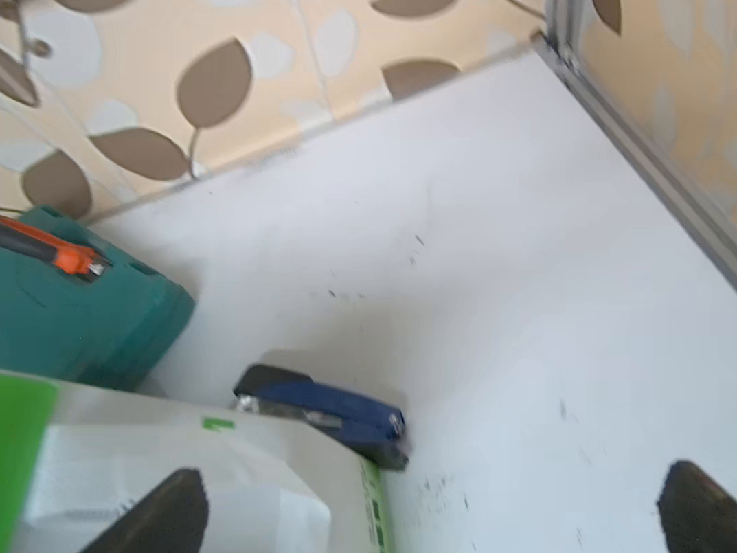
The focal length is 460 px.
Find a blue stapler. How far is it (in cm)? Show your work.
Position in the image: (271, 389)
Opposite edges: (241, 377), (399, 442)
Apparent size = sqrt((399 - 241)^2 + (442 - 377)^2) = 171 px
True size: about 14.4 cm
Distance = focal length * true size / apparent size = 460 * 14.4 / 171 = 38.7 cm
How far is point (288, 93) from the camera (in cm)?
56.2
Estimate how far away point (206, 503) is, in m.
0.102
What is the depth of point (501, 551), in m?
0.311
